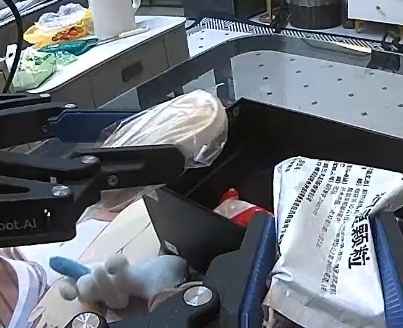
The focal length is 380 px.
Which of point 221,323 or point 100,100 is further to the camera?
point 100,100

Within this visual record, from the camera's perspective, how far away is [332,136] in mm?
259

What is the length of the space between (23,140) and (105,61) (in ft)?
2.854

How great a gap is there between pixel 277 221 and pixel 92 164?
0.077m

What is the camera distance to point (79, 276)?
24.7 cm

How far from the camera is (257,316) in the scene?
85mm

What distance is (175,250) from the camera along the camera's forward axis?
26.6 centimetres

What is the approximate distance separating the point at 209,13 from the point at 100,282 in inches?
96.51

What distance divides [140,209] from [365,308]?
0.259m

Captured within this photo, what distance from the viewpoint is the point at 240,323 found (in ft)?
0.256

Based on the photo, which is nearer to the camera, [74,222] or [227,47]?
[74,222]

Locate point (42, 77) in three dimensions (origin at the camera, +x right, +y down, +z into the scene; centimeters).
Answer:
(-43.9, -21.0, 93.9)

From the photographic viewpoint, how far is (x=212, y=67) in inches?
24.97

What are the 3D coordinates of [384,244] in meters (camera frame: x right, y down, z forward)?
(0.049, 0.023, 0.095)

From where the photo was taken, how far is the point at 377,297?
9.2 centimetres

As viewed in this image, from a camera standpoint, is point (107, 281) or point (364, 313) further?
point (107, 281)

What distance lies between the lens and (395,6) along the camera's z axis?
161.2 centimetres
